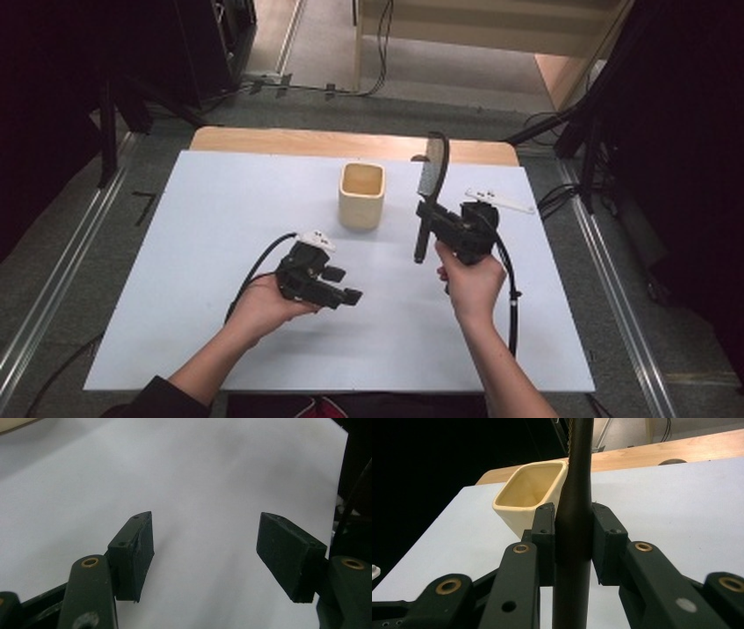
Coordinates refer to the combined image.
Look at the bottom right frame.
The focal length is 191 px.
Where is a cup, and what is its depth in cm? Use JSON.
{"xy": [530, 501], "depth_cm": 28.2}
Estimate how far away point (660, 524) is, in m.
0.25
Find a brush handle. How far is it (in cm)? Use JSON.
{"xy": [574, 484], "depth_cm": 9.1}
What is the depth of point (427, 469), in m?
1.04
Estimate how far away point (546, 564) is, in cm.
8.2
